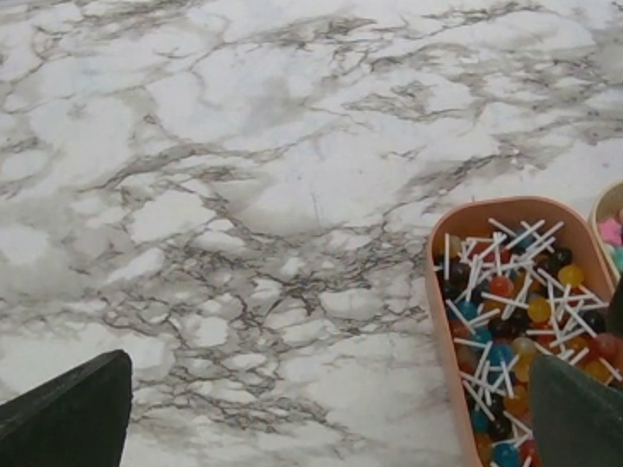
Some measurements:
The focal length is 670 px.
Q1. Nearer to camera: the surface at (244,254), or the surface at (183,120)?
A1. The surface at (244,254).

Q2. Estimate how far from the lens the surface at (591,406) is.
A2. 10.7 cm.

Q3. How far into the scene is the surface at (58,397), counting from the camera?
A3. 11.6 cm.

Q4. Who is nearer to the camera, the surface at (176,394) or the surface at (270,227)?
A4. The surface at (176,394).

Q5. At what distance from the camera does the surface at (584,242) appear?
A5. 39.9 cm.

